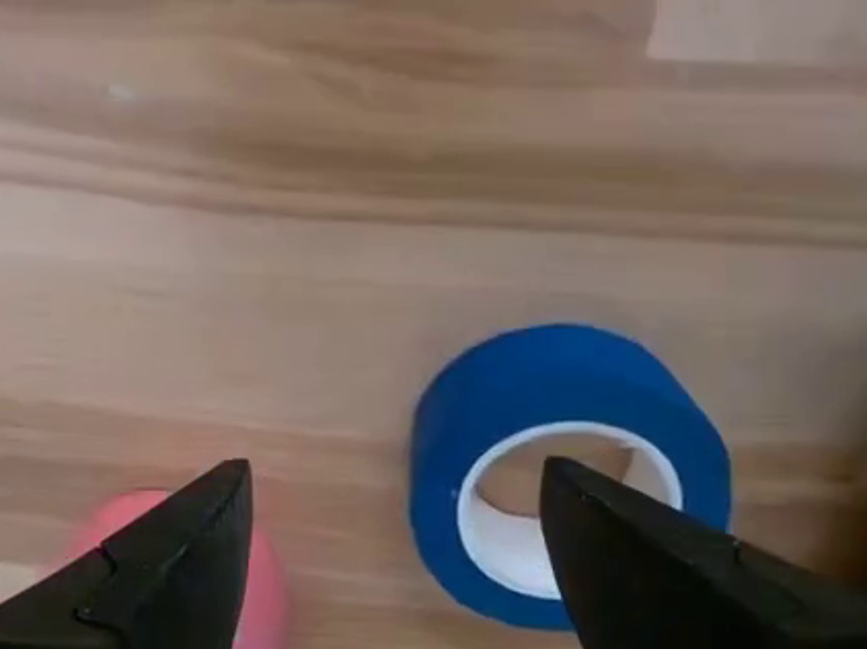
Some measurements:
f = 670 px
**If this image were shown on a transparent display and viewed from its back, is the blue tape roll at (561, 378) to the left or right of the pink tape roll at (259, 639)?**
left

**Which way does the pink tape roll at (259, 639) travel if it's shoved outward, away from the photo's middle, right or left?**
left

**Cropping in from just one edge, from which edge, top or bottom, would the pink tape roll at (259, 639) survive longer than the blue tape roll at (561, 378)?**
top

